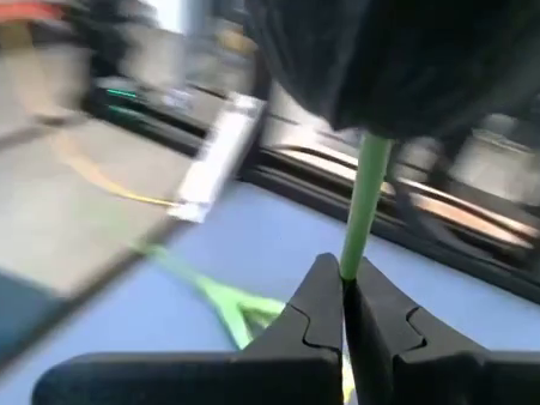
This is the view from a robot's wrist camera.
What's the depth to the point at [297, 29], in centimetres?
6.1 centimeters

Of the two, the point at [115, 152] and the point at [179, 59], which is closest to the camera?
the point at [115, 152]

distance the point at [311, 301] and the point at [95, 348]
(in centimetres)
25.0 centimeters

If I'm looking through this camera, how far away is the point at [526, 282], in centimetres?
38.7 centimeters

